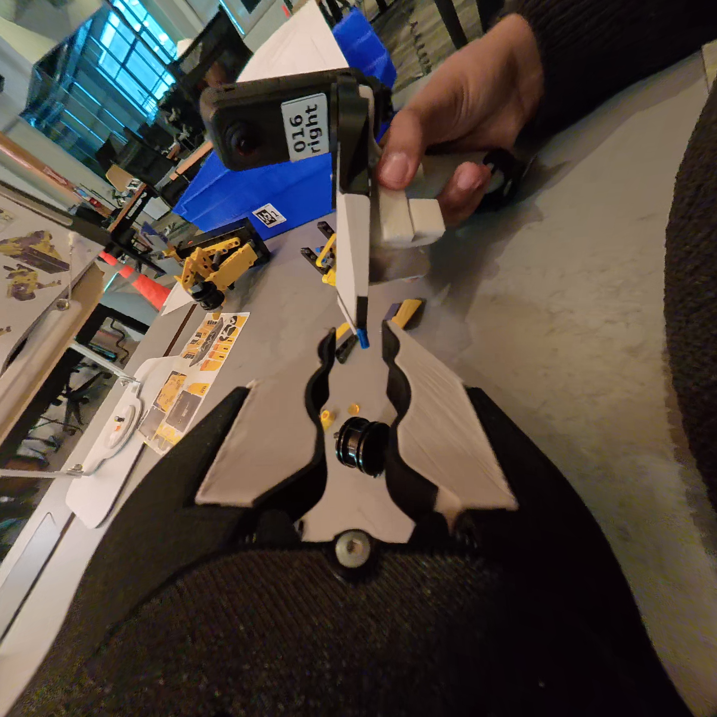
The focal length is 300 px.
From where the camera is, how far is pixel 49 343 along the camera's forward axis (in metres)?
0.302

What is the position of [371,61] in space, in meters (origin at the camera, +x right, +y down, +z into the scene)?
(0.016, -0.376, 0.381)

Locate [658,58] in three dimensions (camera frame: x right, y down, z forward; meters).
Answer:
(0.189, -0.189, 0.190)

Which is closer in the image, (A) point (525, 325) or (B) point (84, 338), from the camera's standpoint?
(A) point (525, 325)

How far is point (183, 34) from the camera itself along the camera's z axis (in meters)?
4.815

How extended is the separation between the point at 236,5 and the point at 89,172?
340.9 centimetres

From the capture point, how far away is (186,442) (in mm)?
76

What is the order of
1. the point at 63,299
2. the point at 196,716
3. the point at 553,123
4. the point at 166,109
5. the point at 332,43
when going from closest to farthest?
the point at 196,716 → the point at 553,123 → the point at 63,299 → the point at 332,43 → the point at 166,109

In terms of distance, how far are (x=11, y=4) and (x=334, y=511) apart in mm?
7654

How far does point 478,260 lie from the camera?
0.703 ft

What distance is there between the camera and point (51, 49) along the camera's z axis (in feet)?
14.382

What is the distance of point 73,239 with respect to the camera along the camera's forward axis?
336mm

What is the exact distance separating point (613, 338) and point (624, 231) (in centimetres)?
6.8

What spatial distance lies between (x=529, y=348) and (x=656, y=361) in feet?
0.166

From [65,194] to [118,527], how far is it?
714.6 cm

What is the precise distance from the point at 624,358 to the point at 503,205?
14.2 centimetres

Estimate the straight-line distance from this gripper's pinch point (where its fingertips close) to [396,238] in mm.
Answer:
51

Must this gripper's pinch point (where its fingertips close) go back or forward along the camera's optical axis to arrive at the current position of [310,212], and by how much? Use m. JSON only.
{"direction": "forward", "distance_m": 0.231}

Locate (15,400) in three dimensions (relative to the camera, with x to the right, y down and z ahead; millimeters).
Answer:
(-323, 39, 283)

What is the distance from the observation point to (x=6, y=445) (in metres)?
1.222

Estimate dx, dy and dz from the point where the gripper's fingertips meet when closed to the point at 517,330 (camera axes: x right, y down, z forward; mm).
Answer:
(92, -2, 22)

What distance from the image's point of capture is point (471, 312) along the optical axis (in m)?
0.198

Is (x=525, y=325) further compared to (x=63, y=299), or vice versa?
(x=63, y=299)

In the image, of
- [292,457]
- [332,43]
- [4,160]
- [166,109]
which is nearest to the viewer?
[292,457]

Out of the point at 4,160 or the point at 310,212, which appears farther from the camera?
the point at 4,160

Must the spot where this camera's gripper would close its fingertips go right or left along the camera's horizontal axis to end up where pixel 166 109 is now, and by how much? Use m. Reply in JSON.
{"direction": "left", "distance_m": 1.232}

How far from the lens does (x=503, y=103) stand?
0.189m
